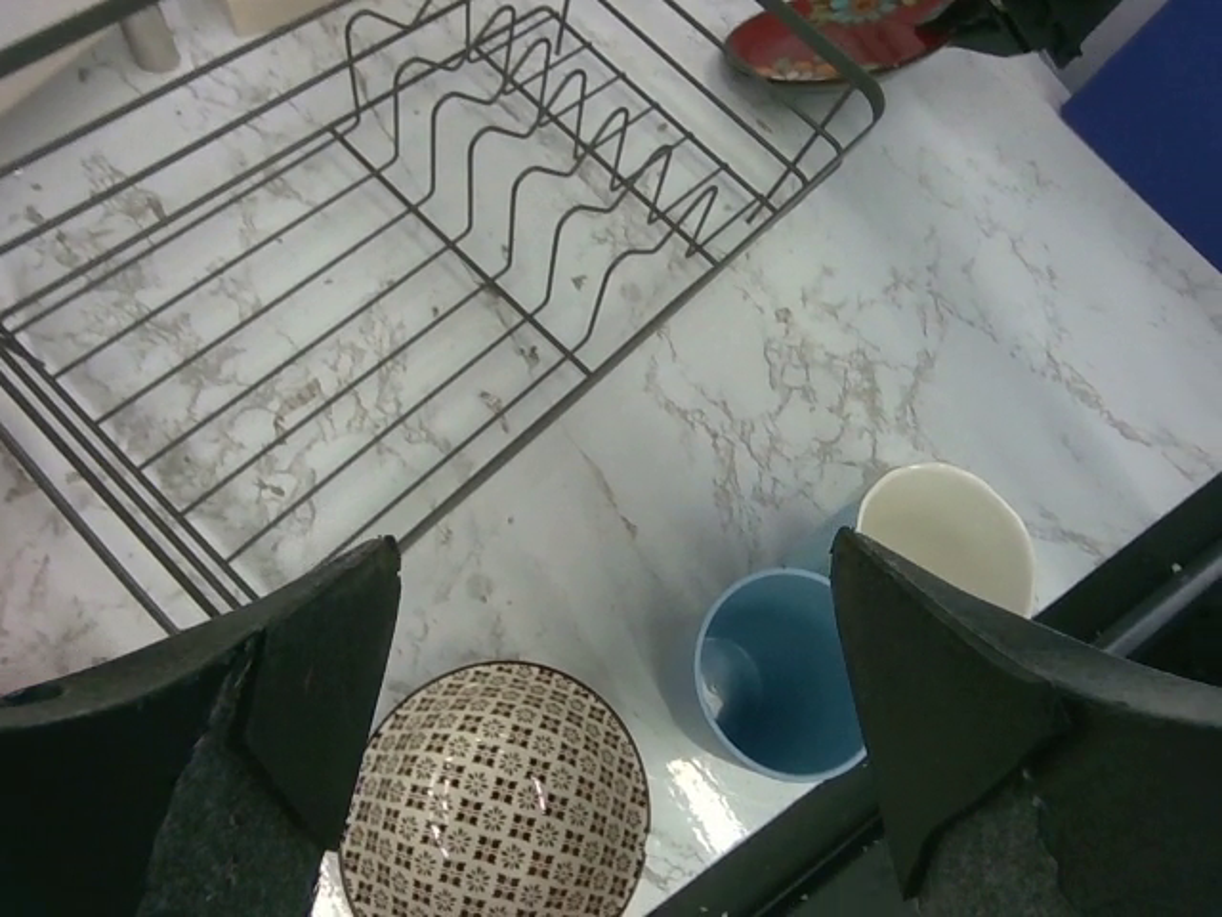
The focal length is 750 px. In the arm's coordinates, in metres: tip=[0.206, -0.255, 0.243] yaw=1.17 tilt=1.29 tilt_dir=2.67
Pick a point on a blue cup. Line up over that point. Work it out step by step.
Blue cup: pixel (774, 679)
Where the gripper would land: (528, 668)
Gap right in the image: about 0.121 m
Gap up in the image: about 0.002 m
Image right, in the arm's axes = (cos(yaw), sin(yaw)) = (cos(1.17), sin(1.17)) = (0.390, 0.921)
Image up, in the arm's axes = (-sin(yaw), cos(yaw)) = (-0.921, 0.390)
Move = gap right * image right + gap up * image up = 0.121 * (0.390, 0.921) + 0.002 * (-0.921, 0.390) = (0.045, 0.112) m
Goal = tip + move = (0.206, -0.255) + (0.045, 0.112) = (0.251, -0.143) m
Distance to move = sqrt(0.045^2 + 0.112^2) = 0.121 m
Lined up before the move (within 0.02 m)? 0.121 >= 0.02, so no
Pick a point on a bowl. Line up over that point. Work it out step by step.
Bowl: pixel (497, 793)
Where the gripper would land: (528, 668)
Gap right in the image: about -0.006 m
Gap up in the image: about -0.047 m
Image right, in the arm's axes = (cos(yaw), sin(yaw)) = (cos(1.17), sin(1.17)) = (0.390, 0.921)
Image up, in the arm's axes = (-sin(yaw), cos(yaw)) = (-0.921, 0.390)
Move = gap right * image right + gap up * image up = -0.006 * (0.390, 0.921) + (-0.047) * (-0.921, 0.390) = (0.041, -0.024) m
Goal = tip + move = (0.206, -0.255) + (0.041, -0.024) = (0.247, -0.279) m
Distance to move = sqrt(0.041^2 + (-0.024)^2) = 0.048 m
Lined up before the move (within 0.02 m)? 0.048 >= 0.02, so no
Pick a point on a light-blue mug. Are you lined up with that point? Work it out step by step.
Light-blue mug: pixel (946, 535)
Where the gripper would land: (528, 668)
Gap right in the image: about 0.185 m
Gap up in the image: about 0.060 m
Image right, in the arm's axes = (cos(yaw), sin(yaw)) = (cos(1.17), sin(1.17)) = (0.390, 0.921)
Image up, in the arm's axes = (-sin(yaw), cos(yaw)) = (-0.921, 0.390)
Move = gap right * image right + gap up * image up = 0.185 * (0.390, 0.921) + 0.060 * (-0.921, 0.390) = (0.017, 0.194) m
Goal = tip + move = (0.206, -0.255) + (0.017, 0.194) = (0.223, -0.061) m
Distance to move = sqrt(0.017^2 + 0.194^2) = 0.195 m
Lined up (within 0.02 m)? 0.195 >= 0.02, so no
